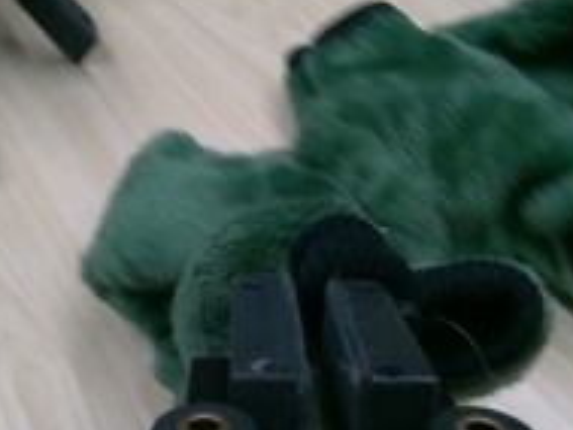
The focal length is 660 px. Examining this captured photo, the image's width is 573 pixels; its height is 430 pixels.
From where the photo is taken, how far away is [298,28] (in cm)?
34.5

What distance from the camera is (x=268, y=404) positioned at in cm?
7.2

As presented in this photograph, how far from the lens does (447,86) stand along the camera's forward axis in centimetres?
23.3

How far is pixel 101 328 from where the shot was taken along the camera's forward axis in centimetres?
21.4

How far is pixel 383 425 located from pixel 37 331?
16.9 centimetres

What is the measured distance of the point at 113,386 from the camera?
7.84 inches

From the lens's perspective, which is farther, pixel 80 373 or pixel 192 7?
pixel 192 7

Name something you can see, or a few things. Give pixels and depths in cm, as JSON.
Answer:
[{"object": "green garment", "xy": [507, 137], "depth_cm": 21.5}]

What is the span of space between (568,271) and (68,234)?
172 millimetres

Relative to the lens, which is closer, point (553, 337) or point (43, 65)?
point (553, 337)

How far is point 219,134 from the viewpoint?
11.24 inches

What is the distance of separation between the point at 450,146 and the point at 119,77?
16.8cm

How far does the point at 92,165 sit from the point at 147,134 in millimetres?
28

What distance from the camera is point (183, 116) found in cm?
29.4

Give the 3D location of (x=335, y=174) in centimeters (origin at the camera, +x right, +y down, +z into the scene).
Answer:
(1.5, -1.3, 21.6)

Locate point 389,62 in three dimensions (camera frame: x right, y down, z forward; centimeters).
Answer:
(3.9, -5.9, 26.5)

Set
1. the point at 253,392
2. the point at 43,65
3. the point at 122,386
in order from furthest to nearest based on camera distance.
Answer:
the point at 43,65, the point at 122,386, the point at 253,392

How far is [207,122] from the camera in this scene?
0.291 m
